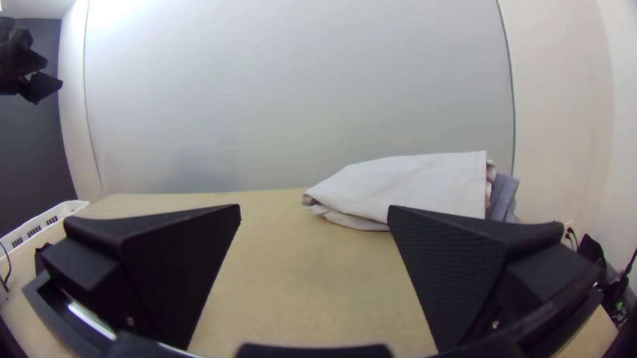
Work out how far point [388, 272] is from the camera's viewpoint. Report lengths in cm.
26.4 cm.
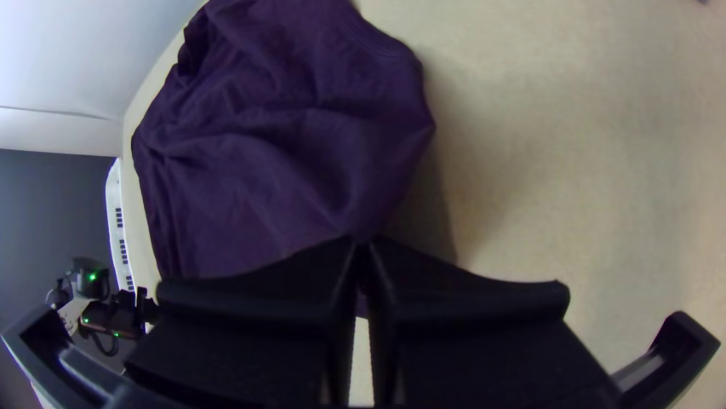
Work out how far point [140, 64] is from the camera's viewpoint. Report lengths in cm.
60.0 cm.
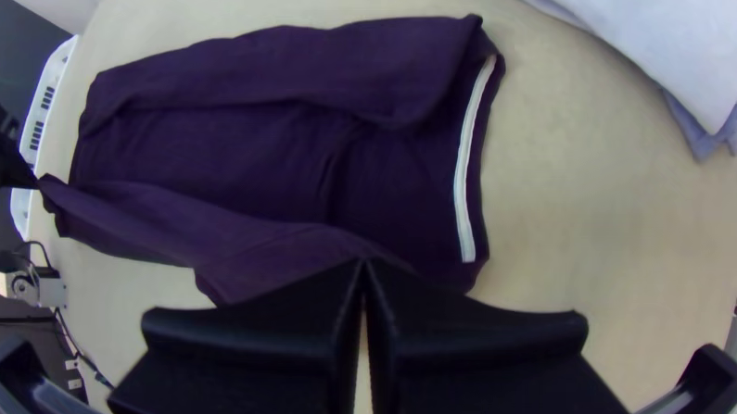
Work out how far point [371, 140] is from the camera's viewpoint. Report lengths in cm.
22.5 cm.
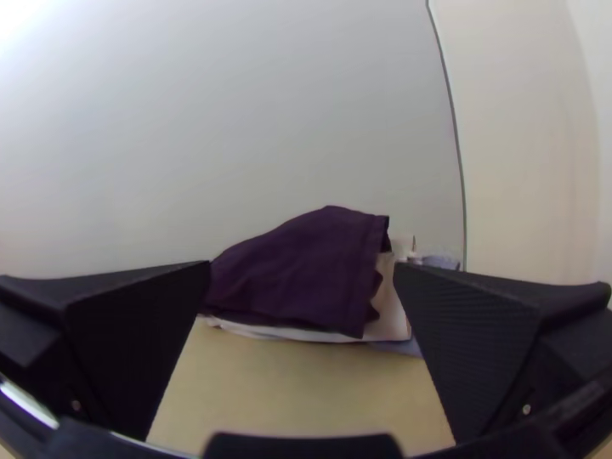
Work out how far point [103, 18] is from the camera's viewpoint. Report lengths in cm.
48.7 cm.
